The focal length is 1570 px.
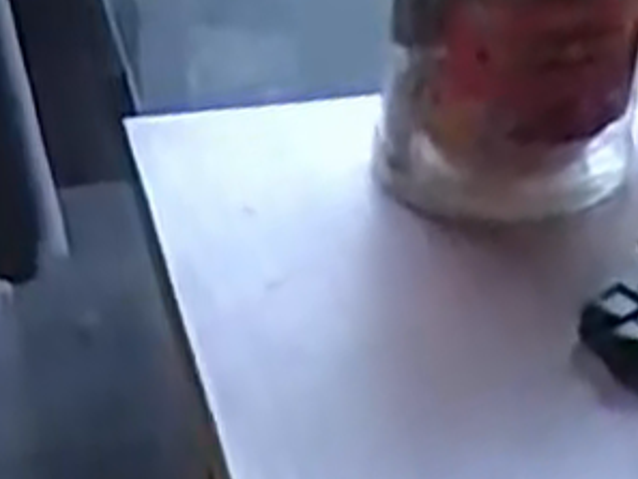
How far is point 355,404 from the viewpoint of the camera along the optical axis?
1.951ft

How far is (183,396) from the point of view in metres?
1.170

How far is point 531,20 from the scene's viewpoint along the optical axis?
0.609 m

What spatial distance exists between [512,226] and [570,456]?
13.6 centimetres

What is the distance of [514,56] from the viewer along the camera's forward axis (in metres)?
0.621

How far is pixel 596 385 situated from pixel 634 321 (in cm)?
2.9

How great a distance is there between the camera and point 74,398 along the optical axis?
1183 millimetres

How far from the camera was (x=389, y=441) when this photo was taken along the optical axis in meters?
0.583

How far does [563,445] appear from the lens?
57.6 centimetres

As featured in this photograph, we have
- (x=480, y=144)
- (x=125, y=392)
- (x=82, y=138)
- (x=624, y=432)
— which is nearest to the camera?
(x=624, y=432)

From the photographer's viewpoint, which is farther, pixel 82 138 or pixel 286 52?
pixel 286 52

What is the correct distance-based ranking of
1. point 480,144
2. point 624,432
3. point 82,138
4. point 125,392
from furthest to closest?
point 125,392 > point 82,138 > point 480,144 > point 624,432

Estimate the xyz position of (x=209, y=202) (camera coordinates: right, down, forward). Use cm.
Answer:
(-4.5, -1.5, 65.3)

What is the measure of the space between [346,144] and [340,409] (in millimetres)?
165

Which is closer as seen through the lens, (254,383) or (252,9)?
(254,383)

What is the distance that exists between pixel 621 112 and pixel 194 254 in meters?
0.195

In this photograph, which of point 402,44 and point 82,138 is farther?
point 82,138

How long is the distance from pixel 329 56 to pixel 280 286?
680mm

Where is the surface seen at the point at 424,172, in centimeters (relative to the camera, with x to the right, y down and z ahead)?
(4.6, -2.9, 68.1)

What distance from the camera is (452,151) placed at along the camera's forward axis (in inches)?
26.21

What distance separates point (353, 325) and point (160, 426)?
598mm

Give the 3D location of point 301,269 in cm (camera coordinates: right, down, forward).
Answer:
(-0.7, 1.2, 64.6)

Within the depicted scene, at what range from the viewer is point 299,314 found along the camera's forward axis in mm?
623
